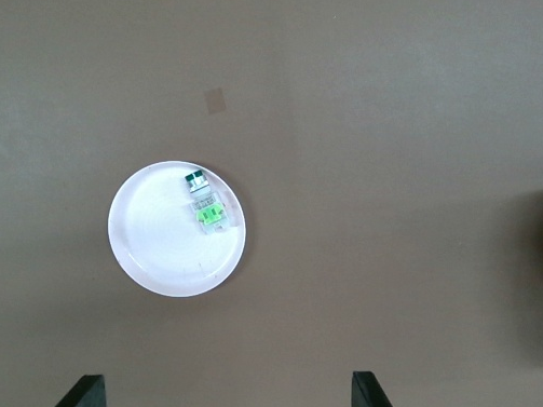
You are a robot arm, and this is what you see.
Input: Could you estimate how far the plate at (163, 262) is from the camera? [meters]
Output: Looking through the camera, the plate at (163, 262) is about 0.575 m away.
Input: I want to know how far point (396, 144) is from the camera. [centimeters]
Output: Seen from the camera, point (396, 144) lies at a depth of 55.5 cm.
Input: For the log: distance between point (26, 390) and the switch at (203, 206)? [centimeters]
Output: The switch at (203, 206) lies at a distance from point (26, 390) of about 40.1 cm.
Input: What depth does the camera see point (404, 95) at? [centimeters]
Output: The camera sees point (404, 95) at a depth of 54.7 cm.
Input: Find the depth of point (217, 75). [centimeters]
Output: The distance between the lens and point (217, 75) is 54.6 cm.
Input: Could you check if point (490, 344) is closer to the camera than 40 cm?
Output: No
